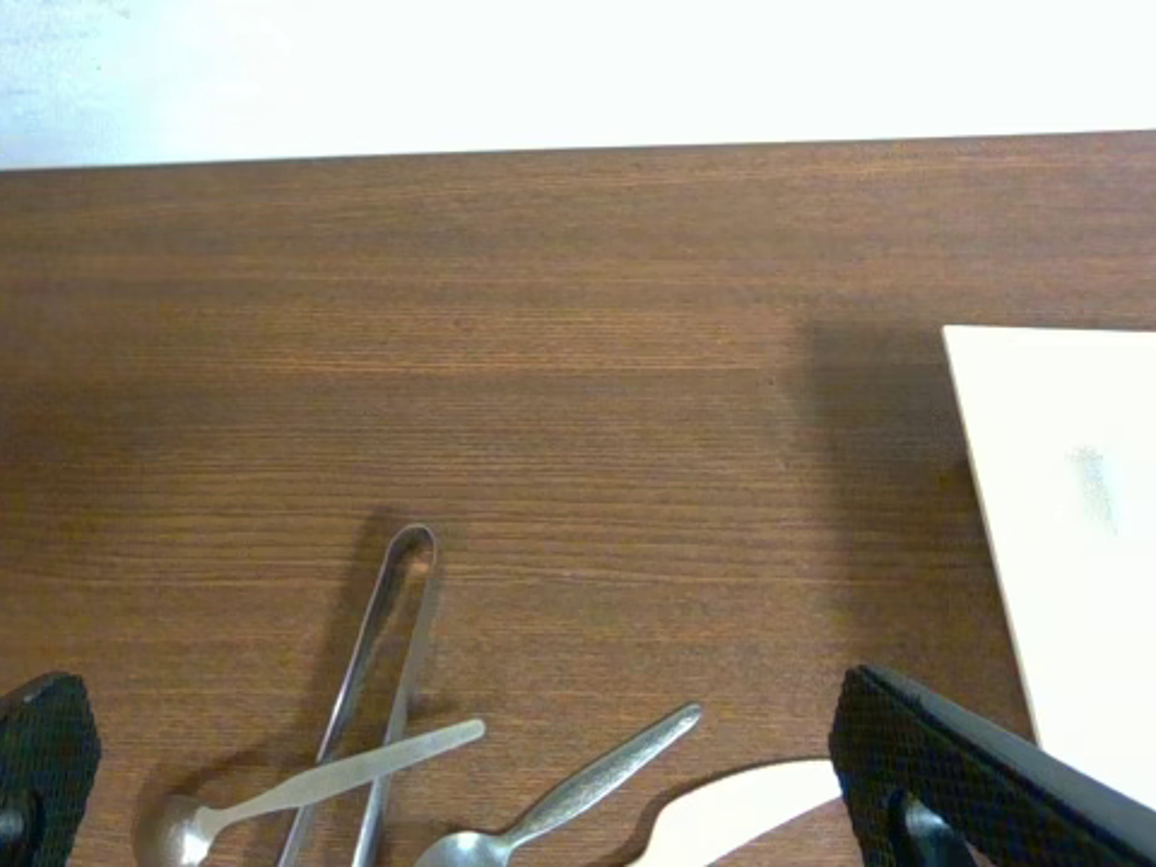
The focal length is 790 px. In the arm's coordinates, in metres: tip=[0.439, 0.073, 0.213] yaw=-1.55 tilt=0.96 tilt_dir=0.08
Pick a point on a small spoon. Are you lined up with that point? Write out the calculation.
Small spoon: pixel (588, 793)
Going straight down, the gripper lands at: (512, 812)
Gap right in the image ~ 0.029 m
Gap up in the image ~ 0.006 m
Image right, in the arm's axes = (cos(yaw), sin(yaw)) = (cos(-1.55), sin(-1.55)) = (0.021, -1.000)
Image up, in the arm's axes = (-sin(yaw), cos(yaw)) = (1.000, 0.021)
Move = gap right * image right + gap up * image up = 0.029 * (0.021, -1.000) + 0.006 * (1.000, 0.021) = (0.007, -0.029) m
New position = tip + move = (0.439, 0.073) + (0.007, -0.029) = (0.446, 0.044) m
Length of the move = sqrt(0.007**2 + (-0.029)**2) = 0.030 m
Lined up (within 0.02 m)? 0.030 >= 0.02, so no
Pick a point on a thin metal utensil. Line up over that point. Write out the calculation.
Thin metal utensil: pixel (415, 538)
Going straight down, the gripper lands at: (512, 812)
Gap right in the image ~ -0.040 m
Gap up in the image ~ 0.108 m
Image right, in the arm's axes = (cos(yaw), sin(yaw)) = (cos(-1.55), sin(-1.55)) = (0.021, -1.000)
Image up, in the arm's axes = (-sin(yaw), cos(yaw)) = (1.000, 0.021)
Move = gap right * image right + gap up * image up = -0.040 * (0.021, -1.000) + 0.108 * (1.000, 0.021) = (0.107, 0.042) m
New position = tip + move = (0.439, 0.073) + (0.107, 0.042) = (0.546, 0.115) m
Length of the move = sqrt(0.107**2 + 0.042**2) = 0.115 m
Lined up before moving (within 0.02 m)? 0.115 >= 0.02, so no
